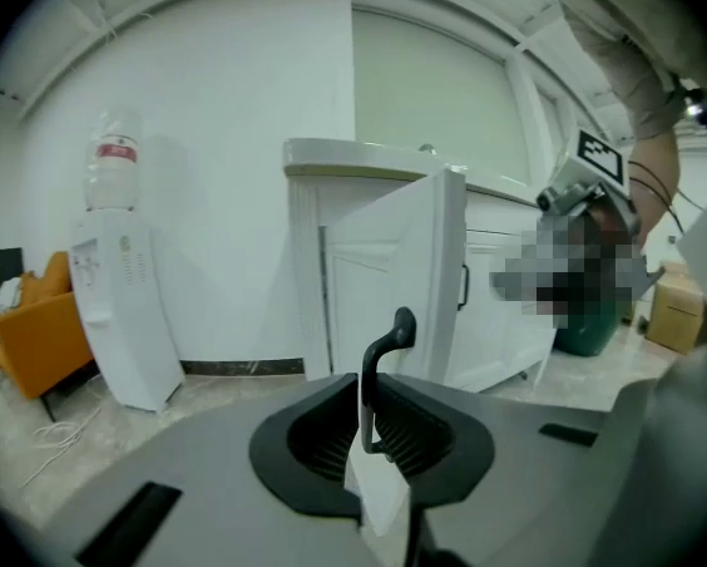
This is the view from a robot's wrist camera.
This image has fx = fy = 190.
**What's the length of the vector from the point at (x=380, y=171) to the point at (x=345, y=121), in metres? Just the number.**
0.686

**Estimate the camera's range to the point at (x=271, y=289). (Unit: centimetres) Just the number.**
81.8

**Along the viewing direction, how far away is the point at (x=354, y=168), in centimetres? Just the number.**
30.0

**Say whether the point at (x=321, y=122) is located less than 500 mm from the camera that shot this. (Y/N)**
N

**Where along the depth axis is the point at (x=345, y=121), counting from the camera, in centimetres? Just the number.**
71.9

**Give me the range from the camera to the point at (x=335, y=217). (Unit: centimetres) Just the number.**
34.3

